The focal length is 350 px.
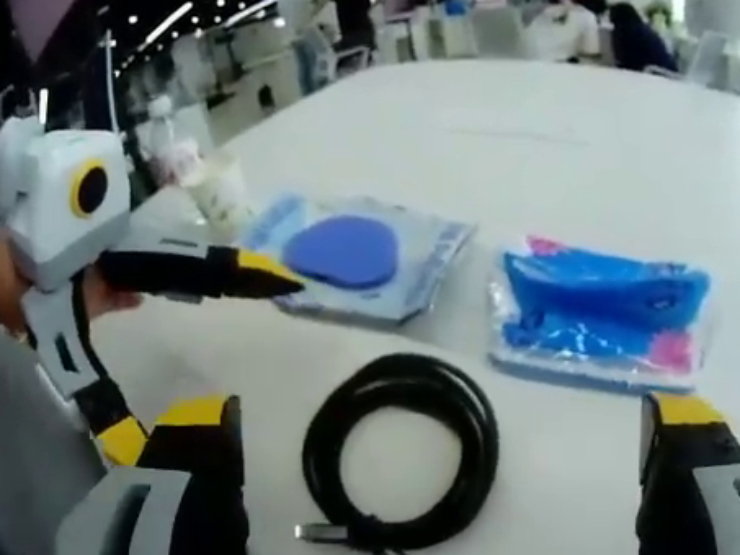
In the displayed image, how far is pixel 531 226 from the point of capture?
27.1 cm

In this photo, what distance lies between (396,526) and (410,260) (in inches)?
7.39

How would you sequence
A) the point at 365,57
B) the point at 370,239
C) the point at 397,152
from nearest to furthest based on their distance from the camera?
1. the point at 370,239
2. the point at 397,152
3. the point at 365,57

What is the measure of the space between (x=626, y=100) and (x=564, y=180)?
1.277 ft

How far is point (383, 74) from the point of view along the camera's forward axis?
0.929m

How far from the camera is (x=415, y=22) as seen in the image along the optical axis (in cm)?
308.9

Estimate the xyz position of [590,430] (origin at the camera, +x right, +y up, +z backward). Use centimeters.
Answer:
(11.1, -8.5, -14.4)

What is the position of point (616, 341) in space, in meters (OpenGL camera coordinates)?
(0.140, -0.041, -0.162)

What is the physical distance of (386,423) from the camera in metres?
0.186

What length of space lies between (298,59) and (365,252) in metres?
3.630

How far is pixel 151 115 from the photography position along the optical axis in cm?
33.9

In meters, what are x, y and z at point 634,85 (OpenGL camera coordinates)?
(0.580, 0.435, -0.523)

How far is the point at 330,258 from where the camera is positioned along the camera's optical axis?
0.952ft

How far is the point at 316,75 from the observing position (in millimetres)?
2942

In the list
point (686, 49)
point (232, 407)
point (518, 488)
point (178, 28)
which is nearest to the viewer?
point (232, 407)

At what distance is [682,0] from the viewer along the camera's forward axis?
6.770 feet

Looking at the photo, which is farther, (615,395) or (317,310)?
(317,310)

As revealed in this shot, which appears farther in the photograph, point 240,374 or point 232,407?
point 240,374

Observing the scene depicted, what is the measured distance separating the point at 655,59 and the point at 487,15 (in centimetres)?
120.7

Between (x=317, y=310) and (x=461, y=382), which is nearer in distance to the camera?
(x=461, y=382)

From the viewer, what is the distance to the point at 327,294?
10.52 inches

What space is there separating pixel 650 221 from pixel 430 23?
4283 mm

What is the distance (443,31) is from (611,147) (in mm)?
4189
